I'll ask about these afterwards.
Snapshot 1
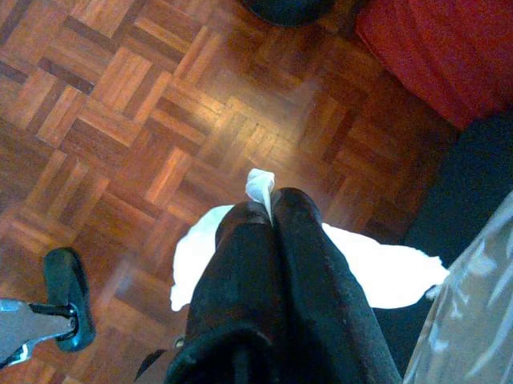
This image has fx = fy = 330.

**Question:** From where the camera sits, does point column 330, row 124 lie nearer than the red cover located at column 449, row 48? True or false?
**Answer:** false

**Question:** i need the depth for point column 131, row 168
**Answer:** About 0.663 m.

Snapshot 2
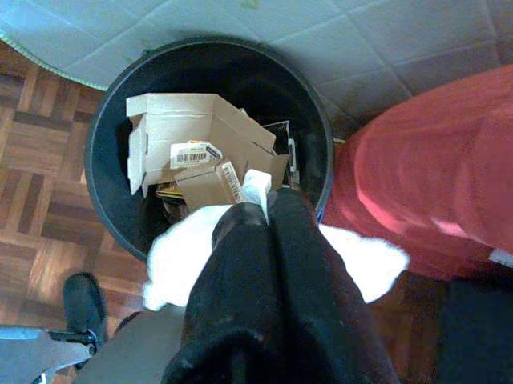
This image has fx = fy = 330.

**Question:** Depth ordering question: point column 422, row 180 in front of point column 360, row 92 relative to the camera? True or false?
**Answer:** true

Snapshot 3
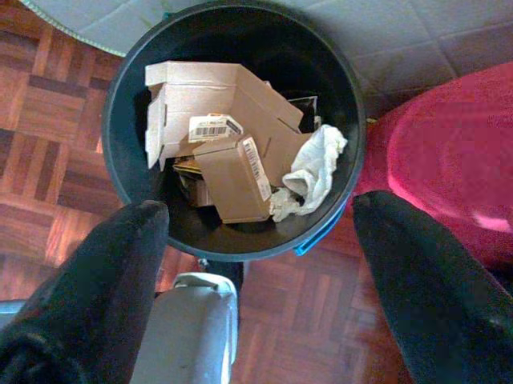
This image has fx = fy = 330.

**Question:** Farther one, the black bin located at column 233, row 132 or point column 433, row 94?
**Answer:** Looks like the black bin located at column 233, row 132.

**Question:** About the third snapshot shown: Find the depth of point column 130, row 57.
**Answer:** 0.342 m, roughly.

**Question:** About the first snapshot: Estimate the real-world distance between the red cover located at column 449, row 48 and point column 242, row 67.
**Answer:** That's roughly 0.380 m.

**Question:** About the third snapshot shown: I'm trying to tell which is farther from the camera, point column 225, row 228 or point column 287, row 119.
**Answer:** It would be point column 225, row 228.

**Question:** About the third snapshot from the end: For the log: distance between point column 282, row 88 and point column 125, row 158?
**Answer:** That's roughly 0.359 m.

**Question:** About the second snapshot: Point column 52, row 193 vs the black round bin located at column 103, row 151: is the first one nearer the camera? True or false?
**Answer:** false

